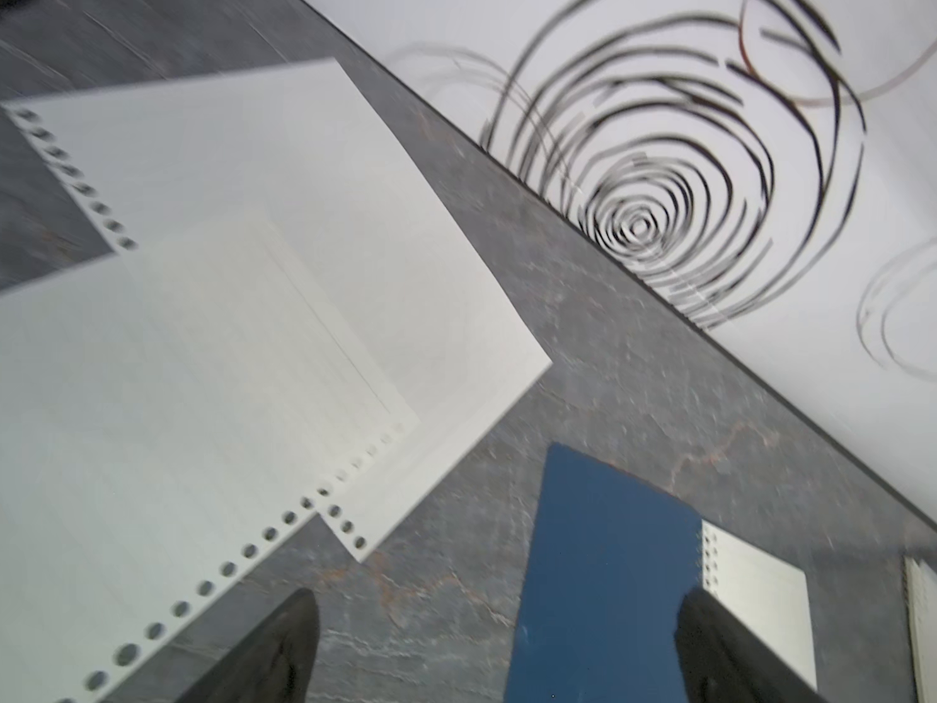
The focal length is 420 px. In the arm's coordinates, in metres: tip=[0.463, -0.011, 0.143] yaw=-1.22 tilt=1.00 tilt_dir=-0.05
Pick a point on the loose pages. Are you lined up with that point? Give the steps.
Loose pages: pixel (97, 438)
Going straight down, the gripper lands at: (353, 579)
Error right in the image: about -0.108 m
Error up in the image: about 0.050 m
Image right, in the arm's axes = (cos(yaw), sin(yaw)) = (cos(-1.22), sin(-1.22)) = (0.344, -0.939)
Image up, in the arm's axes = (-sin(yaw), cos(yaw)) = (0.939, 0.344)
Move = error right * image right + error up * image up = -0.108 * (0.344, -0.939) + 0.050 * (0.939, 0.344) = (0.010, 0.119) m
New position = tip + move = (0.463, -0.011) + (0.010, 0.119) = (0.473, 0.108) m
Distance to move = sqrt(0.010^2 + 0.119^2) = 0.119 m
Lined up (within 0.02 m)? 0.119 >= 0.02, so no
